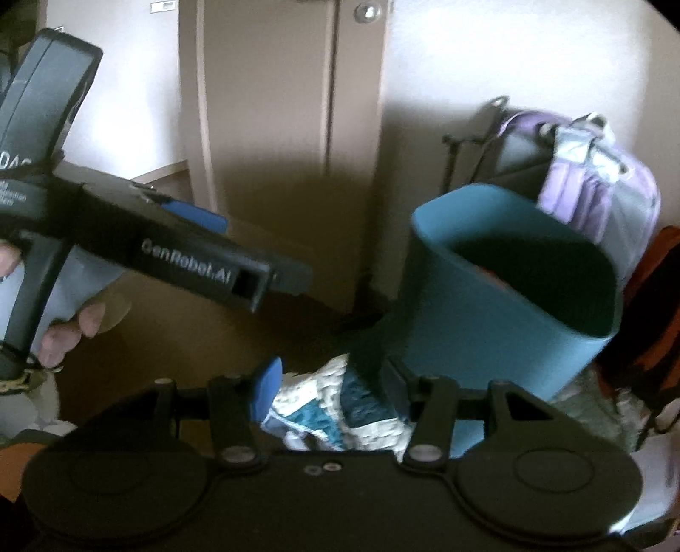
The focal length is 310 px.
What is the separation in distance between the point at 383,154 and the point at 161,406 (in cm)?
85.3

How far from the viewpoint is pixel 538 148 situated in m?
0.358

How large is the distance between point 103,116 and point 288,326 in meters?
1.888

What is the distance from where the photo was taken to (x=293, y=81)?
0.697 metres

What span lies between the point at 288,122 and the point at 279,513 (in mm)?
895

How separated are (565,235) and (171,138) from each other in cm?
248.4

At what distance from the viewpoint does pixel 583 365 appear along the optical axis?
19.9cm

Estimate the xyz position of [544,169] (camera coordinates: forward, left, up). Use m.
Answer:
(0.363, -0.304, 0.172)

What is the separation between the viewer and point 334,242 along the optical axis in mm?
945

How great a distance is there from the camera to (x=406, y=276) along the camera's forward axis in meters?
0.304

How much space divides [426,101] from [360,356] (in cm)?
59.7

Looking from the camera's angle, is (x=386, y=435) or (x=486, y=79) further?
(x=486, y=79)

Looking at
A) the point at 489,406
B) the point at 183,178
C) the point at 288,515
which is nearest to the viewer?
the point at 288,515

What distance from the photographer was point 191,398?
0.084 meters

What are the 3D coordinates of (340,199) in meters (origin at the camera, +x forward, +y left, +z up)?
(0.847, -0.017, 0.240)

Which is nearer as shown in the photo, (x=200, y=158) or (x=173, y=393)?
(x=173, y=393)

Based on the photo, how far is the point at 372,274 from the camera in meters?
1.067

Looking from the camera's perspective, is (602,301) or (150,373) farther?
(150,373)

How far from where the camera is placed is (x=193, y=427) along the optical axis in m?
0.760

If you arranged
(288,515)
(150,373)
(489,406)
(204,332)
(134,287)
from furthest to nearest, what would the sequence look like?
(134,287), (204,332), (150,373), (489,406), (288,515)

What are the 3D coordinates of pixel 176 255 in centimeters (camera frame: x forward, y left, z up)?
(10.4, 5.7, 1.2)

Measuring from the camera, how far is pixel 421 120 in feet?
2.221

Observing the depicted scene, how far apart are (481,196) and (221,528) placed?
42.3 cm
